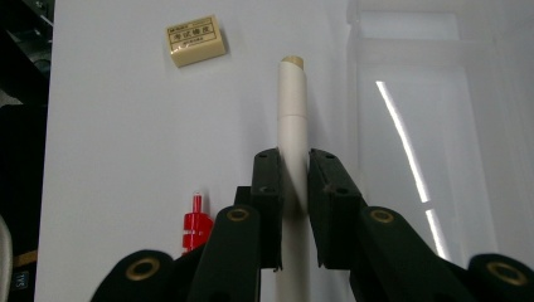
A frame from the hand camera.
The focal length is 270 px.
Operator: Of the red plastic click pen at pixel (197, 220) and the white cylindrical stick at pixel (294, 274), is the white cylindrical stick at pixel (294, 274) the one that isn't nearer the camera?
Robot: No.
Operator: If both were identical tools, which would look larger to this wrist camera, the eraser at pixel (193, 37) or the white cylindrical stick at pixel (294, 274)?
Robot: The white cylindrical stick.
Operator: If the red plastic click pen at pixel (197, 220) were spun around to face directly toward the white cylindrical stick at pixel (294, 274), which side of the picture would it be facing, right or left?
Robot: Right.
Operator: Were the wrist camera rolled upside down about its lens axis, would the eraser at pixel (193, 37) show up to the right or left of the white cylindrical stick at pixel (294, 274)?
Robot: Right.
